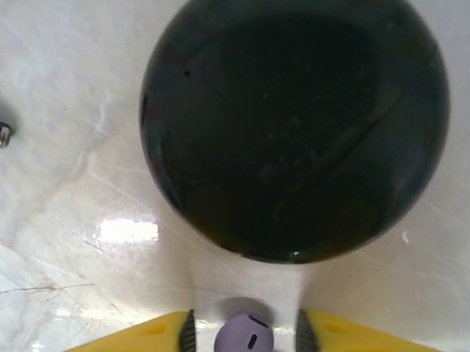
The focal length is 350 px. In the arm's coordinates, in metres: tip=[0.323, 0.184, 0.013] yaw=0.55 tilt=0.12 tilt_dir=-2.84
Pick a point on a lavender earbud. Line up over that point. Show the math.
Lavender earbud: pixel (245, 341)
Where the gripper would land: (245, 328)
Error right in the image ≈ 0.001 m
Error up in the image ≈ 0.001 m
Image right, in the arm's axes = (cos(yaw), sin(yaw)) = (cos(0.55), sin(0.55)) = (0.853, 0.523)
Image up, in the arm's axes = (-sin(yaw), cos(yaw)) = (-0.523, 0.853)
Move = error right × image right + error up × image up = 0.001 × (0.853, 0.523) + 0.001 × (-0.523, 0.853) = (0.000, 0.001) m
Goal = tip + move = (0.323, 0.184) + (0.000, 0.001) = (0.323, 0.185) m
Length of the move = √(0.000² + 0.001²) = 0.001 m
Lined up before moving (within 0.02 m)? 0.001 < 0.02, so yes
